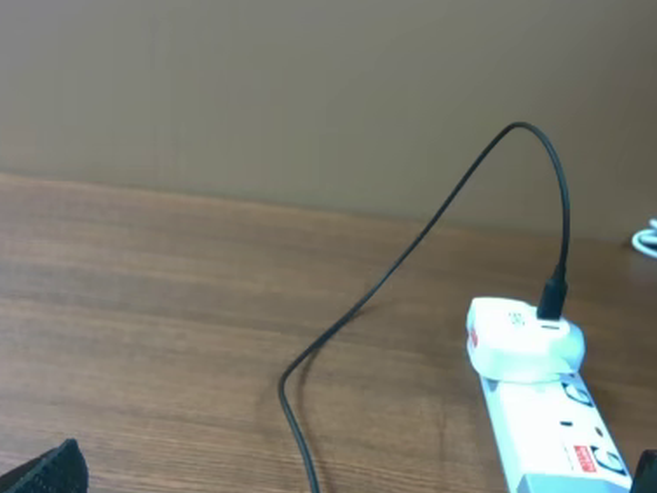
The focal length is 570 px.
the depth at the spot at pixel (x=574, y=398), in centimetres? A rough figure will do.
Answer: 34 centimetres
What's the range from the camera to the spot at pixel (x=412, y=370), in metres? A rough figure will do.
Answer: 0.39 metres
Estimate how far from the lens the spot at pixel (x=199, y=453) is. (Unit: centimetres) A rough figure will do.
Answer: 31 centimetres
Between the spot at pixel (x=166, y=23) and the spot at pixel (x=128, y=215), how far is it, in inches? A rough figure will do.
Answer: 7 inches
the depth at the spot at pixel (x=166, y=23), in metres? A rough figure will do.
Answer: 0.56 metres
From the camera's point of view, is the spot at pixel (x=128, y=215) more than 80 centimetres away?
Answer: Nope
